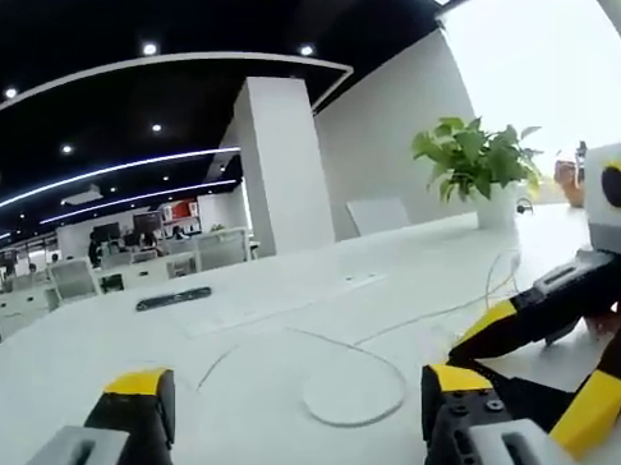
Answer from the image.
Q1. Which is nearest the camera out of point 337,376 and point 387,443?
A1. point 387,443

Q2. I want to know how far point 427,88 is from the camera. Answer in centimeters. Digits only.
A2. 223.2

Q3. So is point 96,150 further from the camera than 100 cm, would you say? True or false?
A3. true

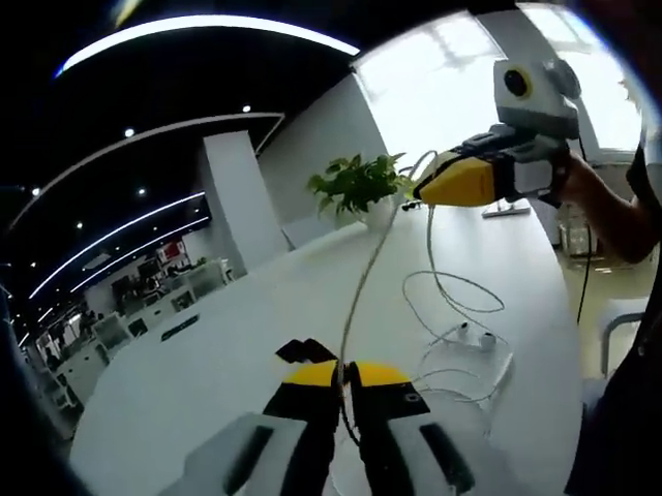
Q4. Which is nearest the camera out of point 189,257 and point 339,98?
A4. point 339,98

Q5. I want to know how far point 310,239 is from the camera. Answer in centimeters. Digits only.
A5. 153.4

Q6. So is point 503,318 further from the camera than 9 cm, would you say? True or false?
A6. true

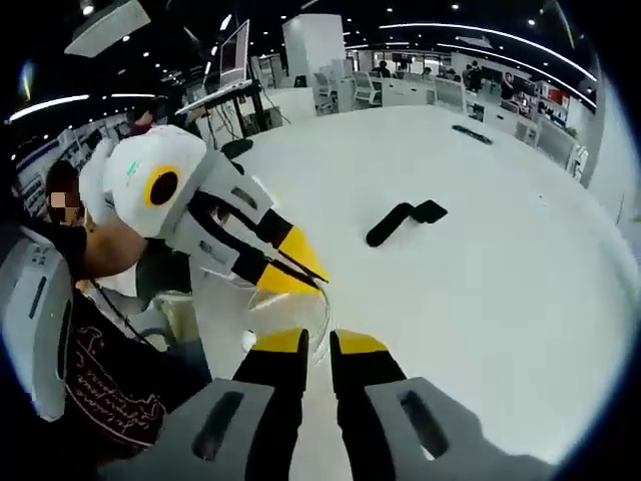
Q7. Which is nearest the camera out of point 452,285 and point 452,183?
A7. point 452,285

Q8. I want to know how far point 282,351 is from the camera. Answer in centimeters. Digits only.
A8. 8.7

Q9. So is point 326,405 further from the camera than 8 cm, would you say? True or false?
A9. true

